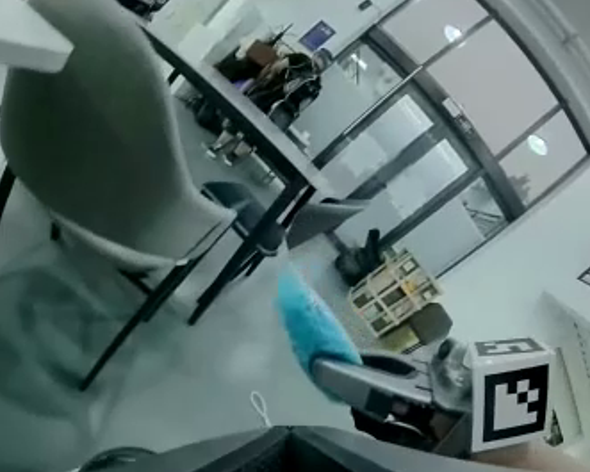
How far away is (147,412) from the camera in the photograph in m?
0.61

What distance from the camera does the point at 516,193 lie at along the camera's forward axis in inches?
136.35

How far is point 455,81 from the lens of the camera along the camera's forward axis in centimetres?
342.3

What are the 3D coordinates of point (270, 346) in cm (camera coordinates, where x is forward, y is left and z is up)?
(128.3, 12.6, -55.7)

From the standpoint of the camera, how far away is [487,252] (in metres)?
3.42

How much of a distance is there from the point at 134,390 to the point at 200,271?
28.20 inches

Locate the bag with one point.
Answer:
[302, 317]

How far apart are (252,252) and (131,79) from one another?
2.536 feet

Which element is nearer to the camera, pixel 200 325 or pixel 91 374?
pixel 91 374

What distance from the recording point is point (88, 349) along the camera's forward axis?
612 mm

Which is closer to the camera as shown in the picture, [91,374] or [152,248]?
[152,248]

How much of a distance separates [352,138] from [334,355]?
4023 mm

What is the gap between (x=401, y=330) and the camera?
3.03 metres

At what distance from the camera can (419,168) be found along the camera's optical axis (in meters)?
3.75

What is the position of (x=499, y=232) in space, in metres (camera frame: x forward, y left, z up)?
(3.566, -3.043, 0.174)

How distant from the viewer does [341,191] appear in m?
4.03

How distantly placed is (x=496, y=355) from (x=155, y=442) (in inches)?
32.46

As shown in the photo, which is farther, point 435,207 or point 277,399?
point 435,207
